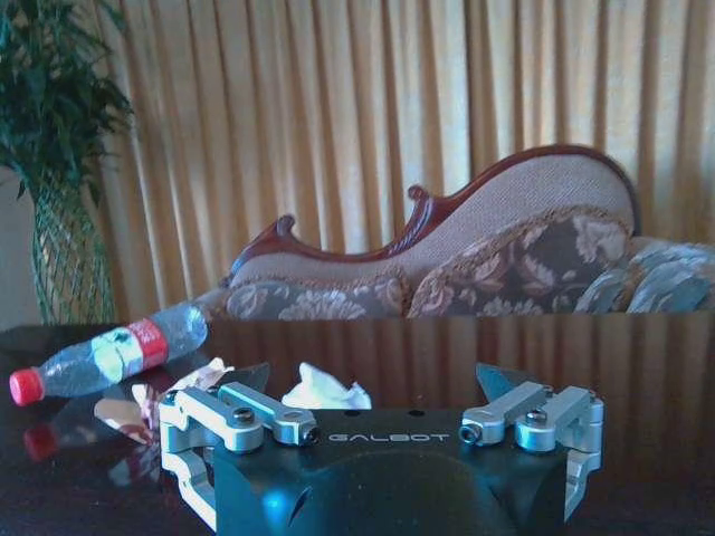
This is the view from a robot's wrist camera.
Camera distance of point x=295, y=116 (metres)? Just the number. 2.31
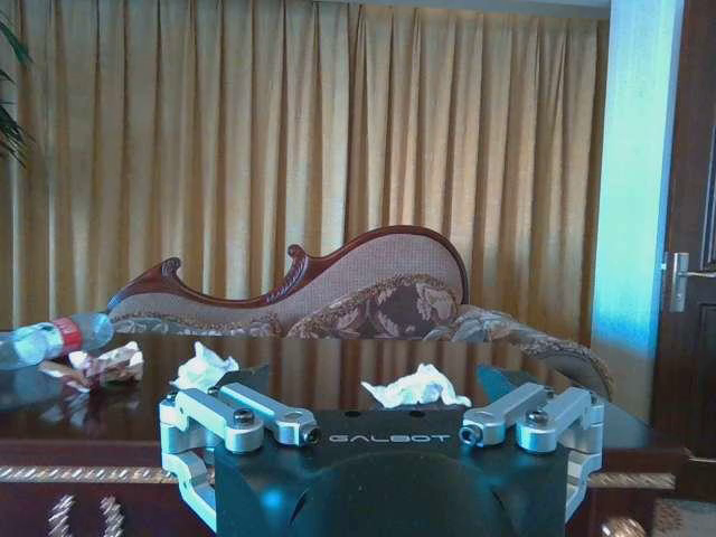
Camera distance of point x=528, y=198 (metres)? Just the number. 2.62
